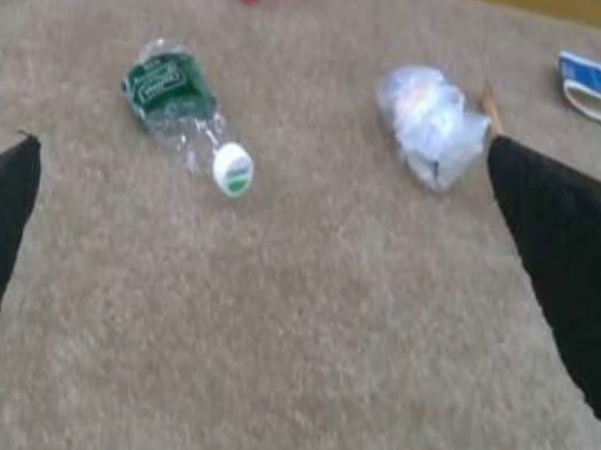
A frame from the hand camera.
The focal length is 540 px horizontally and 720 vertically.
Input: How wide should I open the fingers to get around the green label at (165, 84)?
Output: About 0.056 meters
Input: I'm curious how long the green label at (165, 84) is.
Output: About 0.080 meters
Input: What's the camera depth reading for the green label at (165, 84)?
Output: About 0.508 meters
